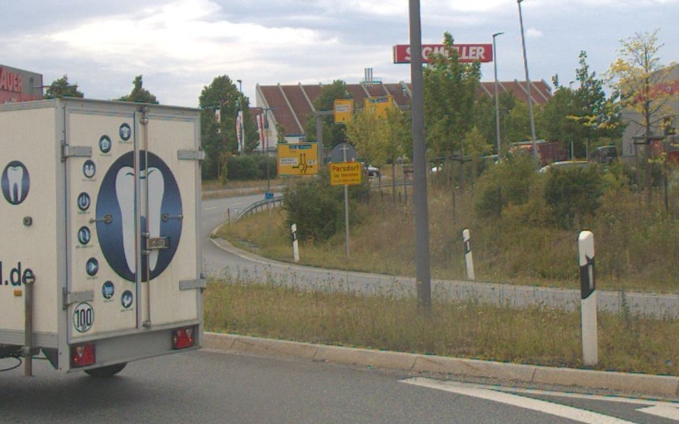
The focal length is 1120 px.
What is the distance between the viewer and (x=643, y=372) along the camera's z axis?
27.3 ft

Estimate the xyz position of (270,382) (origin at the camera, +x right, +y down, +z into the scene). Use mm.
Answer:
(-539, 1275, 8832)

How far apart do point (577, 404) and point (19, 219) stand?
401cm

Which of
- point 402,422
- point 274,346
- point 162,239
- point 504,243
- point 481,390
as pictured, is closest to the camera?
point 402,422

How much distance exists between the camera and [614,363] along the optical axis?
340 inches

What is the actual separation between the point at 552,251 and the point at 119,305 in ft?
66.3

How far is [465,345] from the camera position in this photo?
9.85 m

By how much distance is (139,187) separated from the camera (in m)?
7.63

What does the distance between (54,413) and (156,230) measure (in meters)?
1.38

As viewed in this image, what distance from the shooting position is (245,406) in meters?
7.81

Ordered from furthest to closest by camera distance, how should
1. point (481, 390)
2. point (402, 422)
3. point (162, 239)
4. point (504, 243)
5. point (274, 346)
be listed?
point (504, 243) > point (274, 346) > point (481, 390) > point (162, 239) > point (402, 422)

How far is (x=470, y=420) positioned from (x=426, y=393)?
995 millimetres

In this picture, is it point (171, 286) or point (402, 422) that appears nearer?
point (402, 422)

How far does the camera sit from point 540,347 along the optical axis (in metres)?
9.53

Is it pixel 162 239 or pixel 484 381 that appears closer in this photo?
pixel 162 239

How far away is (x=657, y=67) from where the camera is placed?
28.3 metres

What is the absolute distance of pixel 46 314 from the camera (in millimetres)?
7582

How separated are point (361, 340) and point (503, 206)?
21.7m

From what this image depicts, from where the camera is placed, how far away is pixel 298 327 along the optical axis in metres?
11.3

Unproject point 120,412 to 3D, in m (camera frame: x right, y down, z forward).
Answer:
(-1.50, 1.30, 7.66)

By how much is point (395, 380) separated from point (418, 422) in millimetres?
1673

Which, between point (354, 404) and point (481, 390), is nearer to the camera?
point (354, 404)

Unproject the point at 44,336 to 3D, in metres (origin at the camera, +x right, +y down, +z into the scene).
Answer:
(-2.00, 0.80, 7.58)
